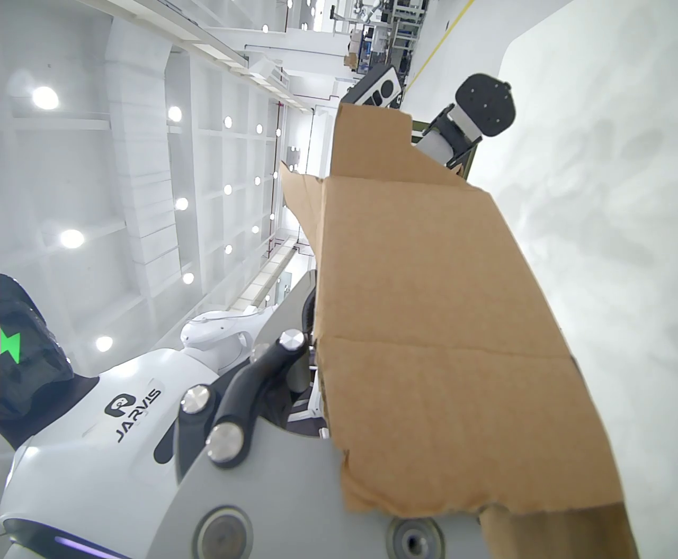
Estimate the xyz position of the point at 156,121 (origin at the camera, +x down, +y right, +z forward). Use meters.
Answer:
(-2.520, -3.071, 4.236)

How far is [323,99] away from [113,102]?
4.631 m

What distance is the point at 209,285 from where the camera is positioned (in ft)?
19.677

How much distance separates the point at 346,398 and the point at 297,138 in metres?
8.001

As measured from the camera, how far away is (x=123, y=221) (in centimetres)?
426.2

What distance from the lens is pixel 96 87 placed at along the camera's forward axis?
3.281 metres

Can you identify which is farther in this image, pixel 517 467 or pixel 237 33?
pixel 237 33

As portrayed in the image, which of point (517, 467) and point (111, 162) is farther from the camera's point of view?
point (111, 162)

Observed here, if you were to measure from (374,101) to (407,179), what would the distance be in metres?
0.226

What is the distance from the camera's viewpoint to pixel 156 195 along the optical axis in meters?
4.557

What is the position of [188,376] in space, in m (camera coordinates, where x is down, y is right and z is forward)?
(0.171, -0.221, 0.379)

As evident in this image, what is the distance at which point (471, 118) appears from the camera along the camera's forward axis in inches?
9.29

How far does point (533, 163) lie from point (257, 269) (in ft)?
23.983

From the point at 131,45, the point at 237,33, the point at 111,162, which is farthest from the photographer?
the point at 237,33

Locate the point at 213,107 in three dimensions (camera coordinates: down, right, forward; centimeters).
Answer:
(-333.3, -250.1, 516.4)

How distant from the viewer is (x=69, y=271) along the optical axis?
141.93 inches

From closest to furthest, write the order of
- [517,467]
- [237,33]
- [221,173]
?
[517,467], [237,33], [221,173]

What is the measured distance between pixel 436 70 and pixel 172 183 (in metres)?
4.952

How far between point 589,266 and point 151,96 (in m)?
5.751

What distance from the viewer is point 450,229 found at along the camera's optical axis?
0.098 meters

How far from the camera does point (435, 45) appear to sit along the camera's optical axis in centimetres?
284.8

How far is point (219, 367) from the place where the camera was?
0.513 meters

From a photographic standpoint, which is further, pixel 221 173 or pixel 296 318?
pixel 221 173
